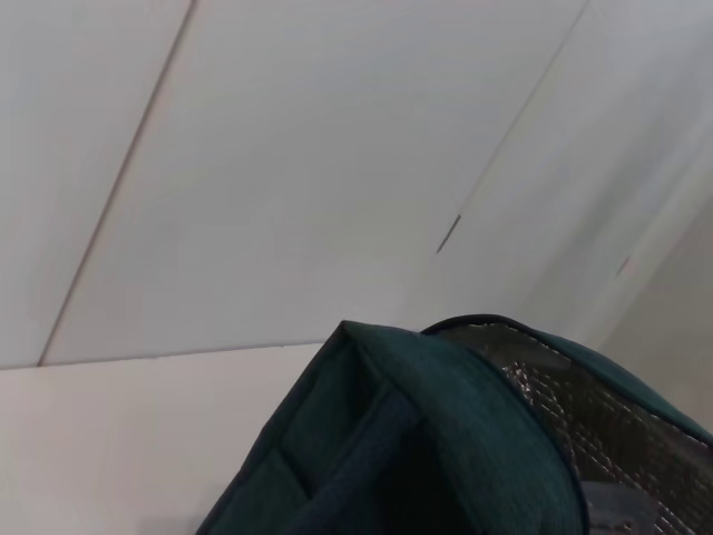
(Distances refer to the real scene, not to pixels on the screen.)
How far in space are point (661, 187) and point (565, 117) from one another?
0.51m

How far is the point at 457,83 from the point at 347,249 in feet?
0.49

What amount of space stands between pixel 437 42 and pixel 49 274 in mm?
284

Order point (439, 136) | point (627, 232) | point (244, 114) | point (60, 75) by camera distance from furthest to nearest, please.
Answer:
point (627, 232)
point (439, 136)
point (244, 114)
point (60, 75)

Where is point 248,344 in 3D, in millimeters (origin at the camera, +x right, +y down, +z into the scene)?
(-76, 57, 516)

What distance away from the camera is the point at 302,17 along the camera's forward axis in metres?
0.36

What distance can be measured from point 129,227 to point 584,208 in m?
0.67

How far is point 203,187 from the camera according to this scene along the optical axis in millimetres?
382

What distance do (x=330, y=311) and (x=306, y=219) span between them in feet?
0.41

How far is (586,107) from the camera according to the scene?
69.6 centimetres

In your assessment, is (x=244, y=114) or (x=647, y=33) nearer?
(x=244, y=114)

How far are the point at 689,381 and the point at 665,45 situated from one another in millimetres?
990

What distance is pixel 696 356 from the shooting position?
1505mm

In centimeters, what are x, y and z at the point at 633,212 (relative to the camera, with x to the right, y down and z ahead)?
(44.1, -9.1, 106.4)

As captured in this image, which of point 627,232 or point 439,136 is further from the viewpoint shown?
point 627,232

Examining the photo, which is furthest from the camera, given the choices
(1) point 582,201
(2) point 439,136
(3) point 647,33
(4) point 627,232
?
(4) point 627,232

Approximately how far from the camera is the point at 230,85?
0.35 metres

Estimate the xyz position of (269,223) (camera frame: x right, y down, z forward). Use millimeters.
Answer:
(-52, -31, 443)

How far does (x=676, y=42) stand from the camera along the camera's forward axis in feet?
2.52

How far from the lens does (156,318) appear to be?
42.2cm

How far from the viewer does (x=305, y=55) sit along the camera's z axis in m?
0.38

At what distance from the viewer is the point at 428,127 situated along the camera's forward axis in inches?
20.05

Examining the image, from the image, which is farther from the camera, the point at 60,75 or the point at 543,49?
the point at 543,49
